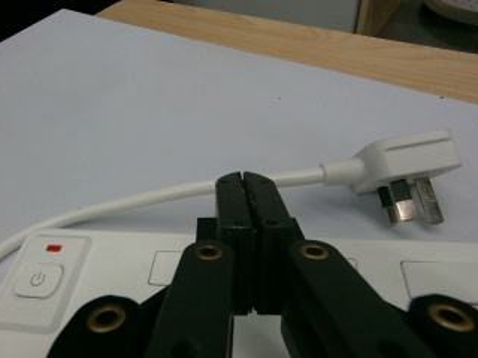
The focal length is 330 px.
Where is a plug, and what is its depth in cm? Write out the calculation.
Pixel: (398, 163)
Edge pixels: (387, 138), (400, 219)
Apparent size = sqrt((400 - 387)**2 + (219 - 138)**2) = 82 px
Actual size ~ 3.4 cm
Depth = focal length * actual size / apparent size = 330 * 3.4 / 82 = 13.7 cm
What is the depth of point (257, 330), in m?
0.09
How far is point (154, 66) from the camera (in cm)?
26.6
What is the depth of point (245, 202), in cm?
9.1
